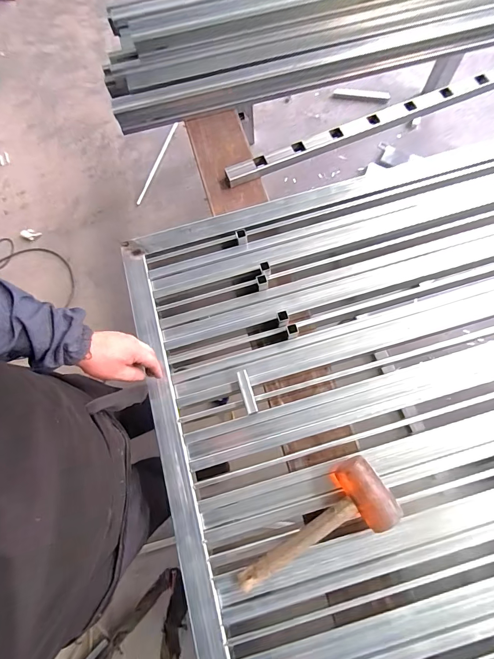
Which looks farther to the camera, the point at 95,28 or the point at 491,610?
the point at 95,28

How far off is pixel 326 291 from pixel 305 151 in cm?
41.9

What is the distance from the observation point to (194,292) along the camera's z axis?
0.745 meters

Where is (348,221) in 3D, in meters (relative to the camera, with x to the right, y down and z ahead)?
(0.238, -0.253, 0.792)

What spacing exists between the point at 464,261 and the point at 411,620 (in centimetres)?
69.5

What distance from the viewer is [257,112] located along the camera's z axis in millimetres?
2025

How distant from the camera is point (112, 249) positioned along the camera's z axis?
183.6cm

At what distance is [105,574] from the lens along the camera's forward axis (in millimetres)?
454

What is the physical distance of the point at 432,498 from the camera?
1.973 feet

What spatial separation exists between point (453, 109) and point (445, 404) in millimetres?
2196

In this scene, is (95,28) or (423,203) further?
(95,28)

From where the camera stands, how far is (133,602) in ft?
3.984

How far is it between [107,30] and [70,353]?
2569 mm

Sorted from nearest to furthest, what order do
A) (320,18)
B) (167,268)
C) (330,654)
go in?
(330,654)
(167,268)
(320,18)

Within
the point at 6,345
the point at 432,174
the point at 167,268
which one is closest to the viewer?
the point at 6,345

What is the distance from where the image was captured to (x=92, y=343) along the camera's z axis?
1.673ft

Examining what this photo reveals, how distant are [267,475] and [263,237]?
509 mm

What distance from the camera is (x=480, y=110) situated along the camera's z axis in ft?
6.664

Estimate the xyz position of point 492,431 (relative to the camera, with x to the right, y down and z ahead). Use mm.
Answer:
(460, 191, 632)

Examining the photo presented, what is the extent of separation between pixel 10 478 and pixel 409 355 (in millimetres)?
669

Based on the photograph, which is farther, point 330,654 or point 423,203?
point 423,203

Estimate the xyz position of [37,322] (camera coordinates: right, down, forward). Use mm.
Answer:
(-280, -9, 451)

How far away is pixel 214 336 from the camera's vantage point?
0.716 meters
